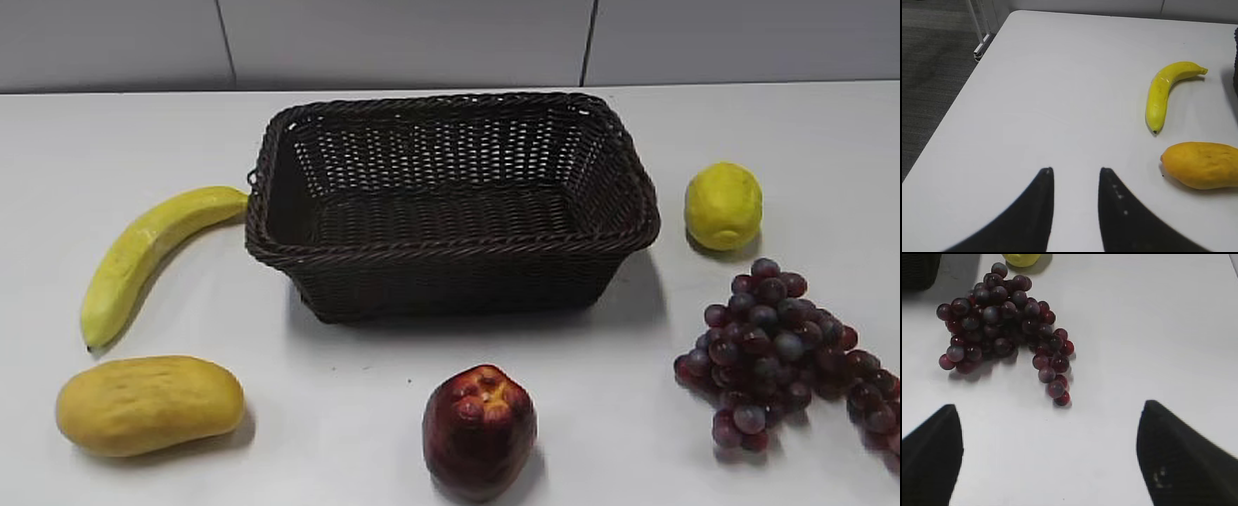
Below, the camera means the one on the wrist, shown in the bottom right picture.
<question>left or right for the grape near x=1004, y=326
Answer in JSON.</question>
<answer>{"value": "left"}</answer>
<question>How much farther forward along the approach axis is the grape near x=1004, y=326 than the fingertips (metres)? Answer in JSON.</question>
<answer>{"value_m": 0.290}</answer>
